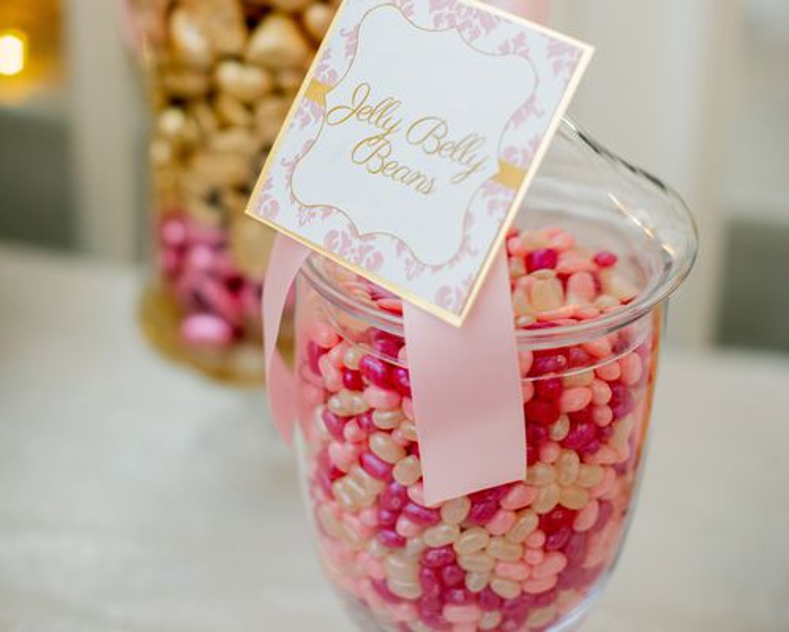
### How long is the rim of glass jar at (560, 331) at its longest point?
0.145 m.

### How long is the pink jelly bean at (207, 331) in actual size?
0.030 m.

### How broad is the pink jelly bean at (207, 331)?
0.017 m.

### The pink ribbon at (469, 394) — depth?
0.686 m.

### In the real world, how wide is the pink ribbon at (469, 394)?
0.040 m.

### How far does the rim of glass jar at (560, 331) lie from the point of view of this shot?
0.696 m.

